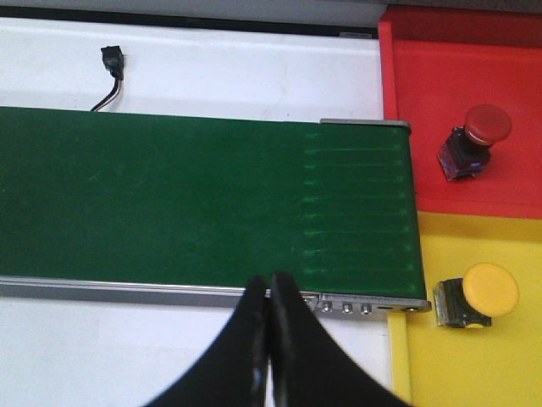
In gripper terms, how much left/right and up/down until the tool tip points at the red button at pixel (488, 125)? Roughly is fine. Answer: Approximately 18 centimeters to the right and 0 centimeters up.
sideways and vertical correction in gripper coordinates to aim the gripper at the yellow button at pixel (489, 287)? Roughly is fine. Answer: The sideways and vertical offset from the gripper's axis to the yellow button at pixel (489, 287) is 15 centimeters to the right and 9 centimeters down.
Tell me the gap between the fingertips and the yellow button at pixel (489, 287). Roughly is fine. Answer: About 24 centimeters from the yellow button at pixel (489, 287).
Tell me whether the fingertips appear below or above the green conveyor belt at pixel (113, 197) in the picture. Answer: The fingertips appear below the green conveyor belt at pixel (113, 197) in the picture.
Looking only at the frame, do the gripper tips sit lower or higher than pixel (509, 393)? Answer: In the frame, the gripper tips appear higher than pixel (509, 393).
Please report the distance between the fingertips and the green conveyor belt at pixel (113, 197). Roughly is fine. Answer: I estimate 25 centimeters.
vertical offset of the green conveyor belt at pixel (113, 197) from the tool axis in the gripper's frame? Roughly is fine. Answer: In the gripper's frame, the vertical correction needed to align with the green conveyor belt at pixel (113, 197) is 5 centimeters down.
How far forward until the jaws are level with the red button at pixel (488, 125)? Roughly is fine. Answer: Looks like 26 centimeters.
